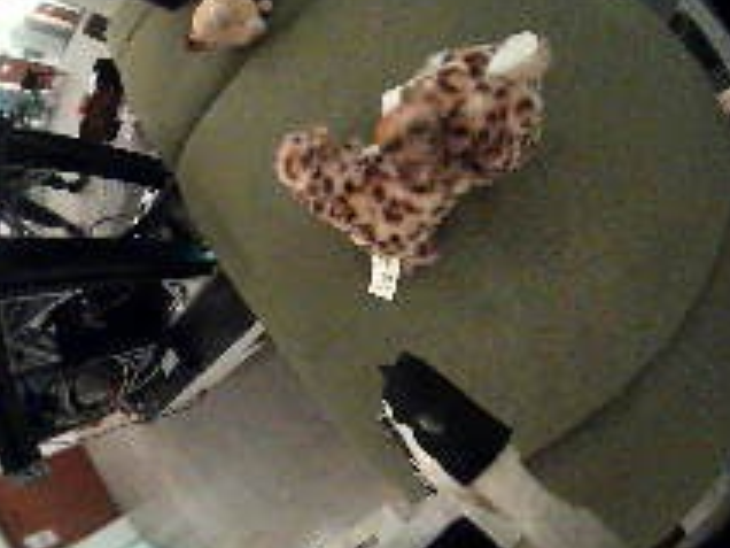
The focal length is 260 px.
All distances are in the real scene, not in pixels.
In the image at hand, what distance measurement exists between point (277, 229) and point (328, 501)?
1.12 m

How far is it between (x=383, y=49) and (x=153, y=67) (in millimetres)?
434

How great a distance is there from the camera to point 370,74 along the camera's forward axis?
217 mm

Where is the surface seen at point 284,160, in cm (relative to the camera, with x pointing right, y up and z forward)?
(-4.7, 7.0, 14.4)

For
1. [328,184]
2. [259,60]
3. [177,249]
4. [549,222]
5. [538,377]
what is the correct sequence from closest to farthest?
[328,184] → [549,222] → [538,377] → [259,60] → [177,249]

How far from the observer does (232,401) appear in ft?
2.90

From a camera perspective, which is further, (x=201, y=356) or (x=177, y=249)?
(x=201, y=356)

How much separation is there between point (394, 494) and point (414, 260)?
1013 millimetres

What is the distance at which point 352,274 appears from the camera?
0.24 m

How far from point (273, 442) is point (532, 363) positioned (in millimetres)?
1006

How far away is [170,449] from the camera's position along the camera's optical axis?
1.00 m

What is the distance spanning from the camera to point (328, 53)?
223 mm

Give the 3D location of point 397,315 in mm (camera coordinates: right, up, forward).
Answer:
(30, -37, 229)

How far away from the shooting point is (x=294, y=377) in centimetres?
82.9

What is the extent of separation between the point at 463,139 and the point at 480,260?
10.9 cm

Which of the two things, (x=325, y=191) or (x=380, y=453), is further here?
(x=380, y=453)

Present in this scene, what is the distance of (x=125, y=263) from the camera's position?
0.764 ft

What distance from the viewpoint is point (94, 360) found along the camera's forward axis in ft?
0.97

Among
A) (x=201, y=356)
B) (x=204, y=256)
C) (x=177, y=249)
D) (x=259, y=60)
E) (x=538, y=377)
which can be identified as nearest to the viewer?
(x=538, y=377)

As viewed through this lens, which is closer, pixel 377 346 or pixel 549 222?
pixel 549 222

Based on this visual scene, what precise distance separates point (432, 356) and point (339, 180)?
0.17m

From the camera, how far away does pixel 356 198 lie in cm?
14.0

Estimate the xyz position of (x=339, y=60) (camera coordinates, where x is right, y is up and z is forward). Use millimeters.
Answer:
(-19, 224, 222)
